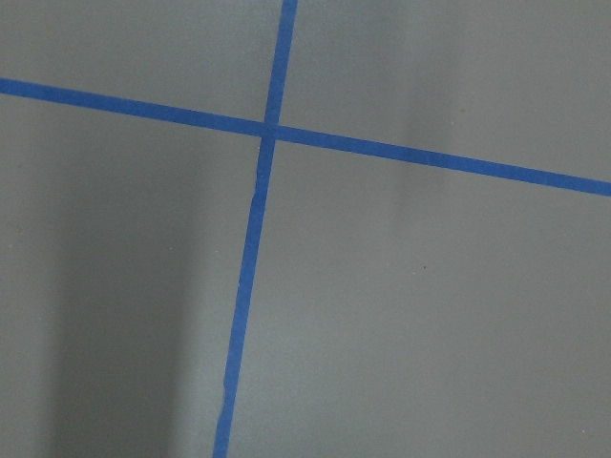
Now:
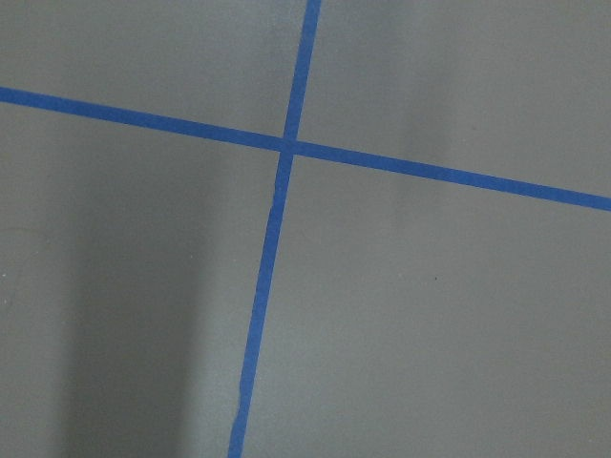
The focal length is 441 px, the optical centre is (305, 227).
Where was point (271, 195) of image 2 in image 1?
[253, 182]
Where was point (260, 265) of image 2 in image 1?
[242, 256]
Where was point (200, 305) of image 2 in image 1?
[181, 298]
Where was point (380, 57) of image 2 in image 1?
[365, 36]
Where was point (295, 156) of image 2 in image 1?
[277, 142]
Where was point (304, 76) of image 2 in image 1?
[285, 57]
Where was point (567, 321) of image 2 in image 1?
[564, 309]
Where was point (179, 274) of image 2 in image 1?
[158, 266]
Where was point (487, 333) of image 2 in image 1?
[480, 323]
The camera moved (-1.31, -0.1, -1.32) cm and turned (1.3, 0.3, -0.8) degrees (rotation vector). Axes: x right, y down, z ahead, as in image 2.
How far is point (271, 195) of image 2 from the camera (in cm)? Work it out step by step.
Match in image 1: (253, 182)
Lens distortion: small
Without the rotation = (253, 182) rotated by (-1.3, -0.3, 0.8) degrees = (251, 191)
Disparity in x = 251 - 271 = -20 px
Pixels from centre = 251 - 305 = -54 px
Depth = (focal length · move right - pixels from centre · move ahead) / disparity = (441 · (-1.31) - (-54) · (-1.32)) / (-20) = (-577.71 - 71.28) / (-20) = -648.99 / (-20) = 32.4 cm
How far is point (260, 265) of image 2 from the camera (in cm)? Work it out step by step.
Match in image 1: (242, 256)
Lens distortion: small
Without the rotation = (242, 256) rotated by (-1.3, -0.3, 0.8) degrees = (239, 265)
Disparity in x = 239 - 260 = -21 px
Pixels from centre = 239 - 305 = -66 px
Depth = (focal length · move right - pixels from centre · move ahead) / disparity = (441 · (-1.31) - (-66) · (-1.32)) / (-21) = (-577.71 - 87.12) / (-21) = -664.83 / (-21) = 31.7 cm
